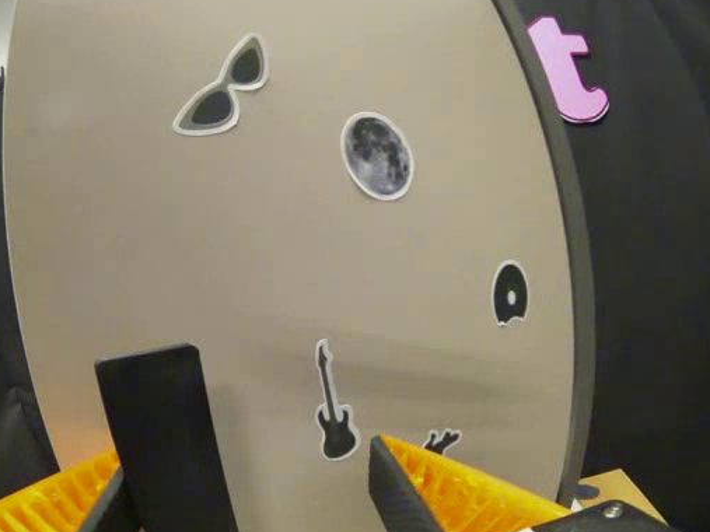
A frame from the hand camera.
So how far away from us is the spot at pixel x=558, y=35 in this picture? Round it.
Answer:
34 inches
From where this photo was taken, how far away is the spot at pixel x=651, y=171? Round it.
Answer:
33 inches
Which of the spot at pixel x=570, y=209 and the spot at pixel x=601, y=343 is at the greater distance from the camera?
Answer:
the spot at pixel x=601, y=343
